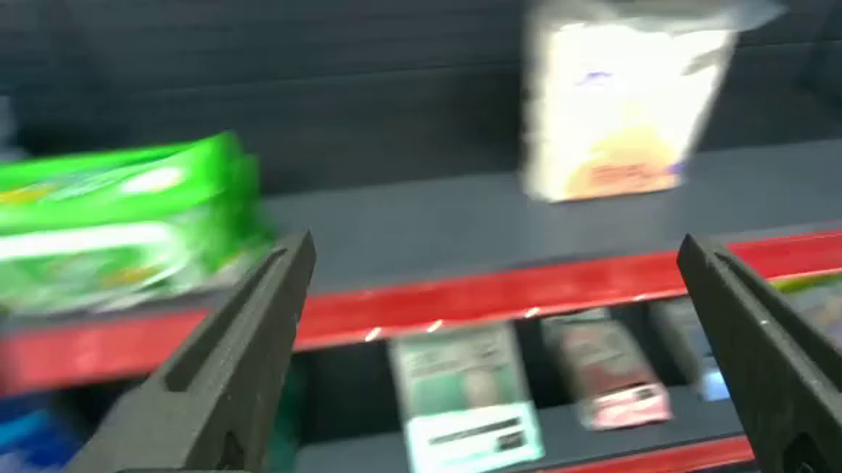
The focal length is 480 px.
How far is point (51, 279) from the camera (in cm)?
32.4
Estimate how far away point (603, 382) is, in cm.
74.2
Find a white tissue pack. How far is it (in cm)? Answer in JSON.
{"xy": [624, 95], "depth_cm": 37.8}
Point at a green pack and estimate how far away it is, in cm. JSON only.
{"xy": [125, 218], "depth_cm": 29.9}
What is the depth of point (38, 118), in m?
0.55
